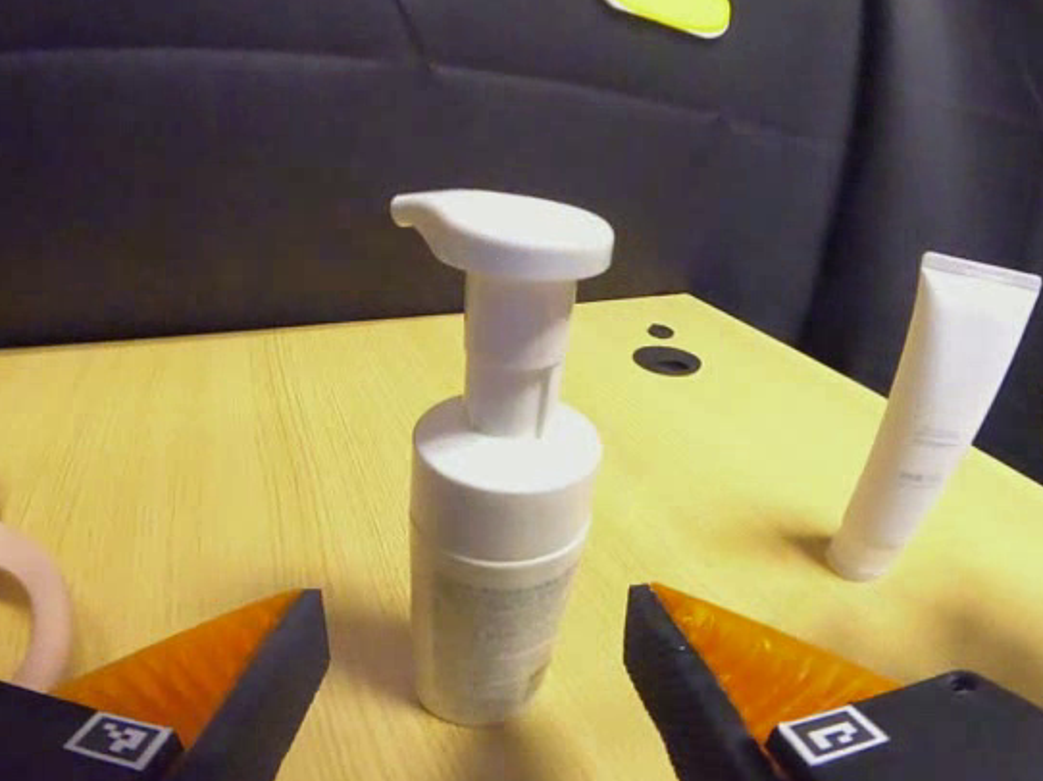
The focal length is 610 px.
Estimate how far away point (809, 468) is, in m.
0.324
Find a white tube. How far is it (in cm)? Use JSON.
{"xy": [936, 410], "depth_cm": 18.8}
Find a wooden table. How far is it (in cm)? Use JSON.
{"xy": [241, 460], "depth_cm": 31.3}
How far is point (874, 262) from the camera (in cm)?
63.1
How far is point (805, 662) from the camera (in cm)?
9.0
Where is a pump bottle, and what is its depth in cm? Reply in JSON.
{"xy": [497, 478], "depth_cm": 11.4}
